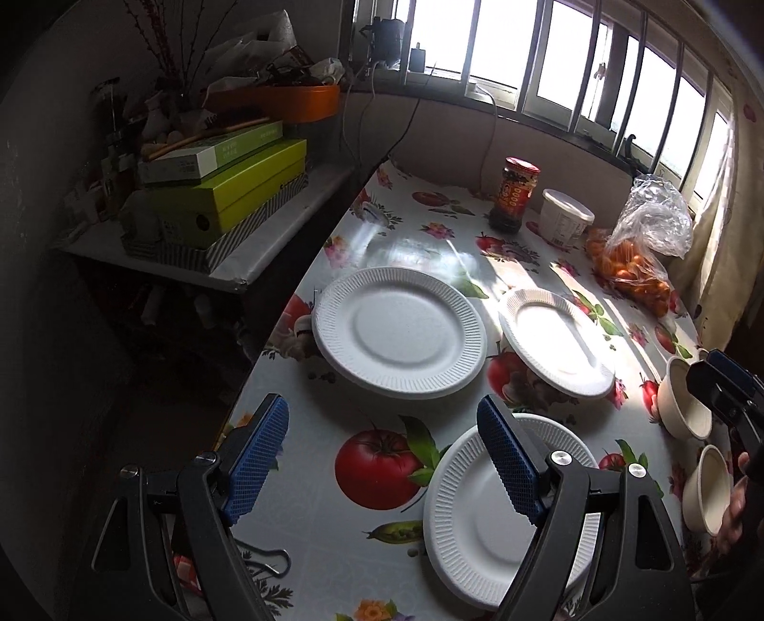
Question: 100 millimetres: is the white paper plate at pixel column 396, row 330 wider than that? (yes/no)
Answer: yes

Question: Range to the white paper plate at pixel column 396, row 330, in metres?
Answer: 0.304 metres

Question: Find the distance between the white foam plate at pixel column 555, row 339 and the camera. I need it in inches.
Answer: 12.6 inches

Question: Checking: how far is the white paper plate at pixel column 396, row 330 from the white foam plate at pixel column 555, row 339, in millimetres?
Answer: 202 millimetres

